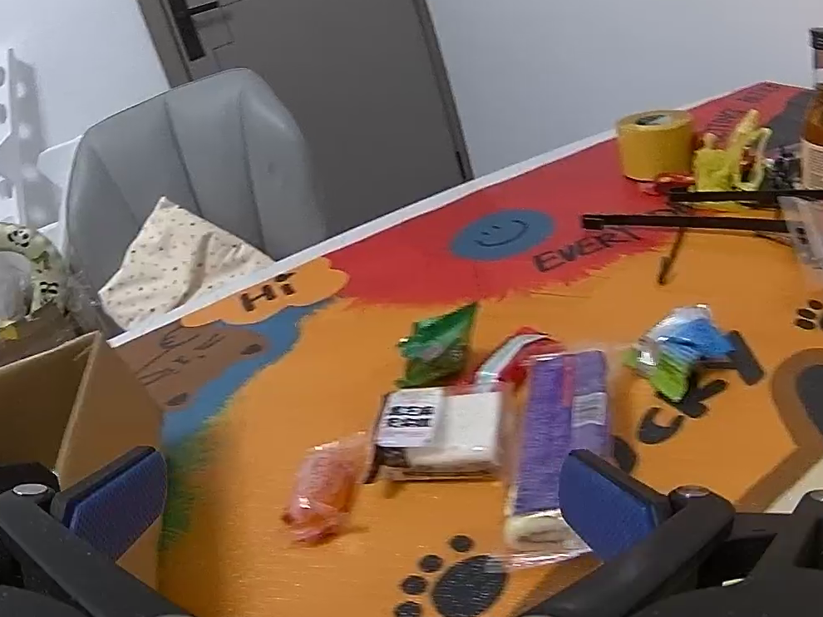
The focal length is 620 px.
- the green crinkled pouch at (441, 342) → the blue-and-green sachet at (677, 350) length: 0.139 m.
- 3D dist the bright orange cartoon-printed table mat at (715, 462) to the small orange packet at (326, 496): 0.199 m.
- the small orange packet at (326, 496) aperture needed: 0.033 m.
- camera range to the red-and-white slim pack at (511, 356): 0.359 m.
